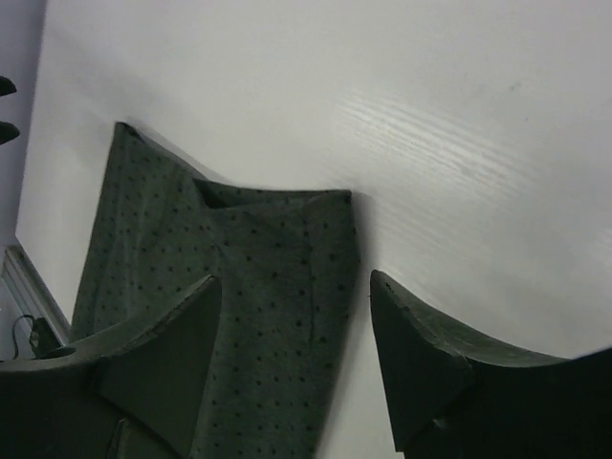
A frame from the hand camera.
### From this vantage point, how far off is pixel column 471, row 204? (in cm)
23.2 centimetres

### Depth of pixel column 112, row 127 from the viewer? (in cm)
48.0 centimetres

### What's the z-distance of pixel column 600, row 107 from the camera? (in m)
0.193 metres

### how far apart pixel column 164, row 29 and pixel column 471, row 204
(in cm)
38.0 centimetres

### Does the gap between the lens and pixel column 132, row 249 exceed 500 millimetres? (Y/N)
N

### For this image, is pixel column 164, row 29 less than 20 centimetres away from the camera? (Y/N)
N

